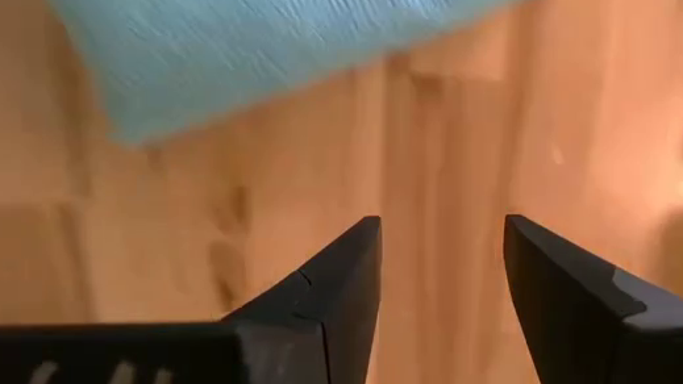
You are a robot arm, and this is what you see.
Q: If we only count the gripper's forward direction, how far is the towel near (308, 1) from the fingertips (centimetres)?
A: About 3.2 centimetres, forward only.
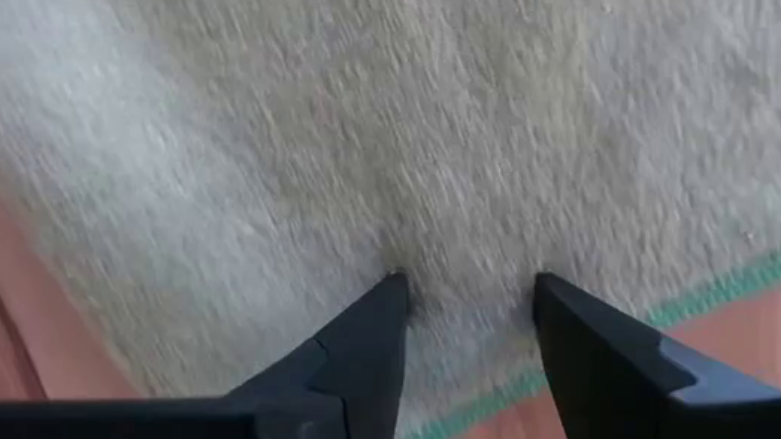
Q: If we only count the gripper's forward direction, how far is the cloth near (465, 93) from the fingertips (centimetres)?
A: About 0.6 centimetres, forward only.
